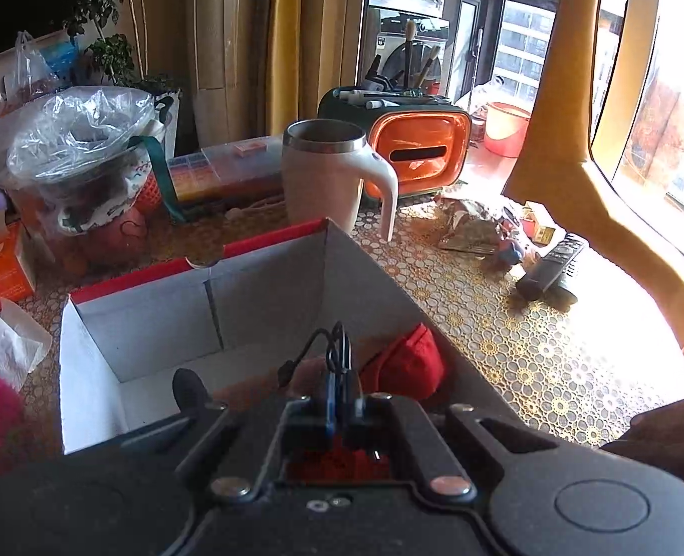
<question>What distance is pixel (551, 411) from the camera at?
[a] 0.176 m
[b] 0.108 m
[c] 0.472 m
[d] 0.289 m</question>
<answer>[d]</answer>
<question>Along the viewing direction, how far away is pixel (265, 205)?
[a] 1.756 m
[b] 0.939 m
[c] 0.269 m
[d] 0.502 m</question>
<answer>[d]</answer>
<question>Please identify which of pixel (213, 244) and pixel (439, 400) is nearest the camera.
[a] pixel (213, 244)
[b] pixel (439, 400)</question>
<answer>[b]</answer>
